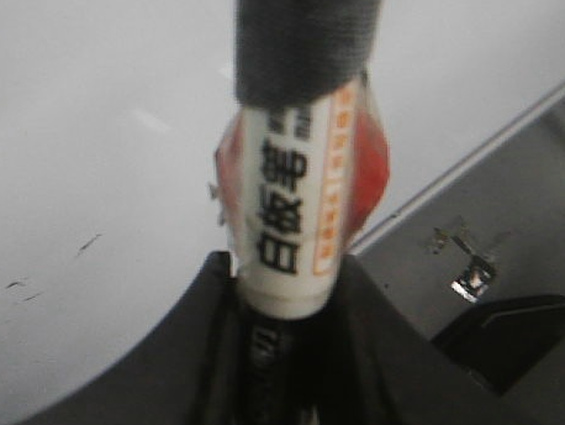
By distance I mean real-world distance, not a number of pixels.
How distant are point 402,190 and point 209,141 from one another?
7.02 inches

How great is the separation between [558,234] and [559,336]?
258mm

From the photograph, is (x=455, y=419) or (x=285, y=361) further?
(x=285, y=361)

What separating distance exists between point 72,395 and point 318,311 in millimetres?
43

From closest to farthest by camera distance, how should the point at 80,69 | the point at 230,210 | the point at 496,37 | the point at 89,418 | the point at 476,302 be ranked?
the point at 89,418 < the point at 230,210 < the point at 80,69 < the point at 496,37 < the point at 476,302

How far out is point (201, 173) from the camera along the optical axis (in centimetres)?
31.3

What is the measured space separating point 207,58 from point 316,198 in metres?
0.20

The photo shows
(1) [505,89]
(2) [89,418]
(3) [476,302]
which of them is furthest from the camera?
(3) [476,302]

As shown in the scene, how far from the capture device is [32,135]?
0.816 feet

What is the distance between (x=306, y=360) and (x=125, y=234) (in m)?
0.22

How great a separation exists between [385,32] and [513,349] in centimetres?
79.5

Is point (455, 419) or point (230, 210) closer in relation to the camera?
point (455, 419)

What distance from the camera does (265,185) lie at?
88mm

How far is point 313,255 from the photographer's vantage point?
0.311ft

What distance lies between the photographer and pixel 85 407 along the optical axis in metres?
0.07

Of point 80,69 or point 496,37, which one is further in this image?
point 496,37

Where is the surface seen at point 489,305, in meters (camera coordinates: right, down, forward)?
(0.371, 0.166, 1.110)

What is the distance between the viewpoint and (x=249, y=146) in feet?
0.28

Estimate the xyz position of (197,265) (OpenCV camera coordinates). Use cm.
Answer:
(-4.8, 3.0, 35.1)

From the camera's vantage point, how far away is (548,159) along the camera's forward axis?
1.21 meters

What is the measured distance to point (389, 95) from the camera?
0.36 meters

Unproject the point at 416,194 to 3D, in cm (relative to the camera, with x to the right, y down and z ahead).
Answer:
(9.8, -1.3, 44.4)

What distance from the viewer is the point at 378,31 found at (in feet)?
1.07
